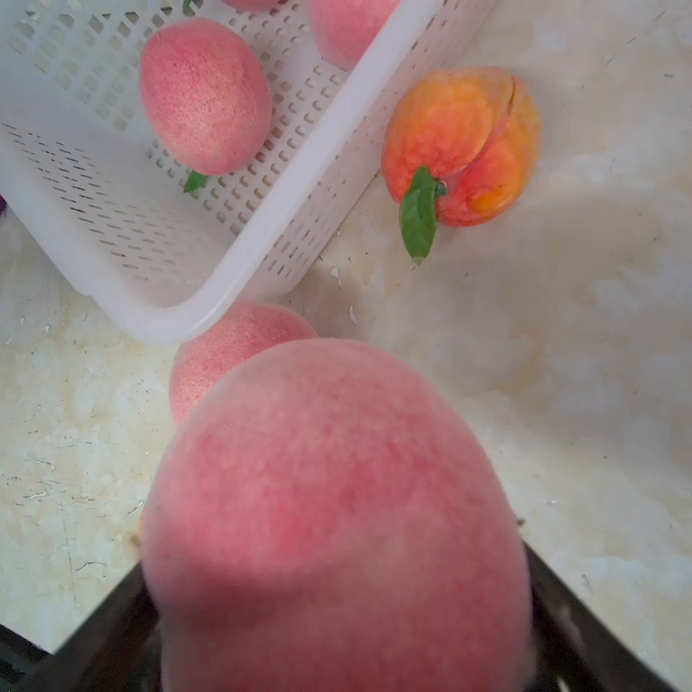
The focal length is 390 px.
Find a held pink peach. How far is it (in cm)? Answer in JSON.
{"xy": [331, 509], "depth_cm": 6.3}
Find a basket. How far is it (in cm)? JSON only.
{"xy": [211, 311], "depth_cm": 14.8}
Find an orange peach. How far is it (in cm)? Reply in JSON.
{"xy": [457, 145], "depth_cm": 16.6}
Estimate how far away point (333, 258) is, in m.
0.249
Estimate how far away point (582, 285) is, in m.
0.198
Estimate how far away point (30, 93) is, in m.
0.260
